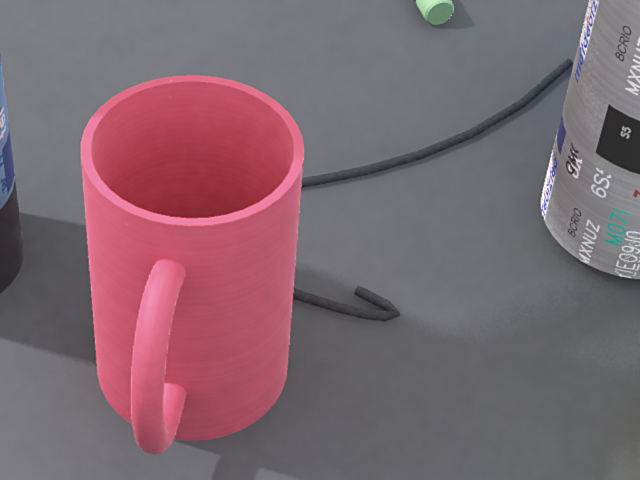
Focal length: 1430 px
which nearer the mug @ (192, 261) or the spot at pixel (430, 152): The mug @ (192, 261).
distance between the mug @ (192, 261) and the spot at pixel (285, 317): 6 centimeters.
the spot at pixel (84, 409) camera distance: 50 centimeters.
the spot at pixel (544, 146) depth from viewpoint: 61 centimeters.
farthest of the spot at pixel (542, 141) and the spot at pixel (274, 259): The spot at pixel (542, 141).
